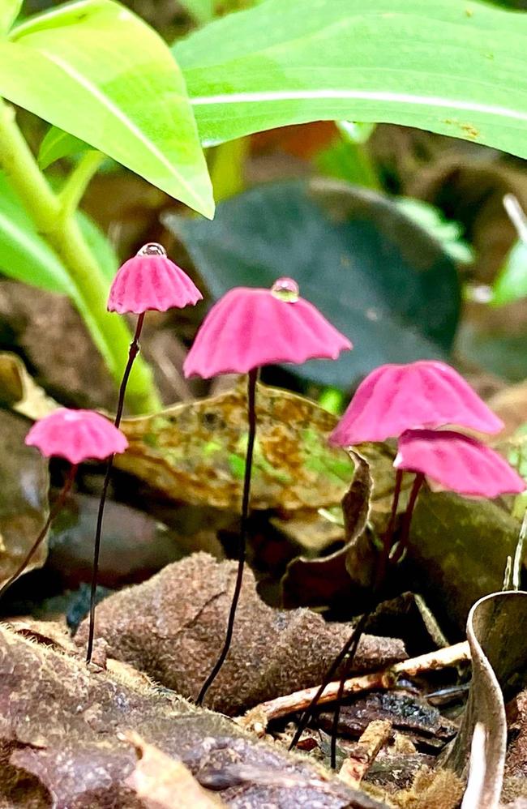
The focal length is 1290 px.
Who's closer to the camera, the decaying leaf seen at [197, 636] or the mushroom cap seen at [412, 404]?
The mushroom cap
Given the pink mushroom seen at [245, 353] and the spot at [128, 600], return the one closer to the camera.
The pink mushroom seen at [245, 353]
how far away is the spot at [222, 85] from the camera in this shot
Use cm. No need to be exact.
19 cm
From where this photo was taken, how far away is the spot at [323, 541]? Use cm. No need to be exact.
21 cm
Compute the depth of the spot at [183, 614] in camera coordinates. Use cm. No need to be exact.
17 cm
